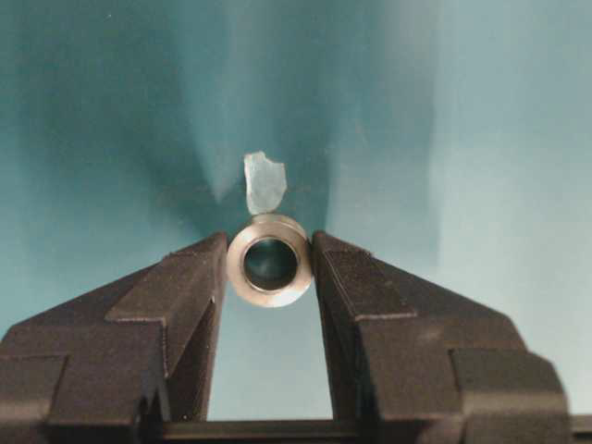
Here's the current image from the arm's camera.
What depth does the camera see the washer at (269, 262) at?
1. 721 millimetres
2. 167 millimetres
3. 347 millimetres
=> 2
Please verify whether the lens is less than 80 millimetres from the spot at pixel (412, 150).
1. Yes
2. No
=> 2
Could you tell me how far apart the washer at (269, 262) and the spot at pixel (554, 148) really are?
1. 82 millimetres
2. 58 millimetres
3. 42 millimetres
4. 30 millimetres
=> 1
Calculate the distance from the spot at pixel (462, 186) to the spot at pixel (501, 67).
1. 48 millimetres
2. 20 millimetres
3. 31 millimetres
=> 3
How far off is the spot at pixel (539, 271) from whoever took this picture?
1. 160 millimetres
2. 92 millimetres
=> 1
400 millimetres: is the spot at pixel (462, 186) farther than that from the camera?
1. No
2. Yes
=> 1
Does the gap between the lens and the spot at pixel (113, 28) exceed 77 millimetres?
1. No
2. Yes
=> 2
